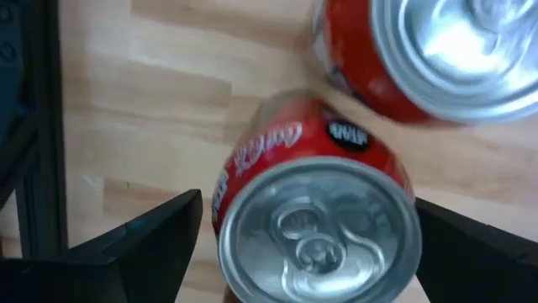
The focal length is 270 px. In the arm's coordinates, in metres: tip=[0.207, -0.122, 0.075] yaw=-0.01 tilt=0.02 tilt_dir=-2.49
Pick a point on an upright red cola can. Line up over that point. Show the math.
Upright red cola can: pixel (315, 211)
Spot straight below the gripper: (296, 201)
Error right in the picture ≈ 0.002 m
Error up in the picture ≈ 0.016 m (measured in the arm's xy plane; from this camera angle, the point appears below the landing spot)
Picture right, in the arm's axes = (cos(yaw), sin(yaw)) = (cos(-0.01), sin(-0.01)) = (1.000, -0.010)
Picture up, in the arm's axes = (-sin(yaw), cos(yaw)) = (0.010, 1.000)
Move = error right * picture right + error up * picture up = 0.002 * (1.000, -0.010) + 0.016 * (0.010, 1.000) = (0.002, 0.016) m
Target = tip + move = (0.207, -0.122) + (0.002, 0.016) = (0.209, -0.106) m
Distance to move = sqrt(0.002^2 + 0.016^2) = 0.016 m
Lined up before the move (within 0.02 m)? 0.016 < 0.02, so yes
